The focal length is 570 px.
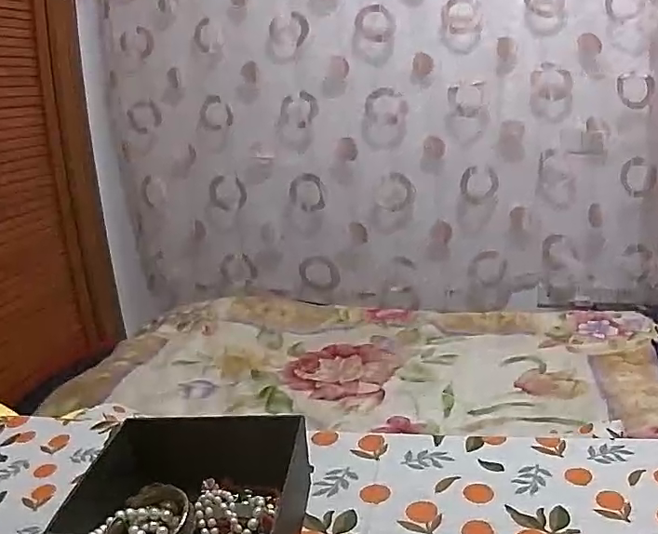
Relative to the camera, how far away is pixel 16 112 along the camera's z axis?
1.159m

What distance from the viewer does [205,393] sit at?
1.138 metres

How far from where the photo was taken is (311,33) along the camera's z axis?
2.061 meters

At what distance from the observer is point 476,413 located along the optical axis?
994 mm

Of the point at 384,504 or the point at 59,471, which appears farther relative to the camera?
the point at 59,471

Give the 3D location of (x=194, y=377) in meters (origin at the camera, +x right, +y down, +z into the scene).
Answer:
(-0.288, 0.232, 1.194)

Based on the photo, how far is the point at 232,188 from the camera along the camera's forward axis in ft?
7.399

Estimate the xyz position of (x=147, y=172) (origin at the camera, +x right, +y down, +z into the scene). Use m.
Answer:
(-0.746, -0.416, 2.307)

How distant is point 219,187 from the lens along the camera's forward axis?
2267 mm

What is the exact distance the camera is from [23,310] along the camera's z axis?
3.819 feet

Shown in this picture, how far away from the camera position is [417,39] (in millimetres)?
1995

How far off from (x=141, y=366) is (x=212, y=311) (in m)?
0.347

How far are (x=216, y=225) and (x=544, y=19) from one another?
1517 millimetres

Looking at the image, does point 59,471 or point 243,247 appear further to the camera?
point 243,247

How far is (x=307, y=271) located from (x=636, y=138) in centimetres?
138.0

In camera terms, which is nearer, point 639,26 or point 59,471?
point 59,471

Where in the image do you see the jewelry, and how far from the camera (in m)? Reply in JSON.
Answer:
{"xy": [230, 514], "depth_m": 0.305}

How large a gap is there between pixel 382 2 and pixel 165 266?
1.395 m
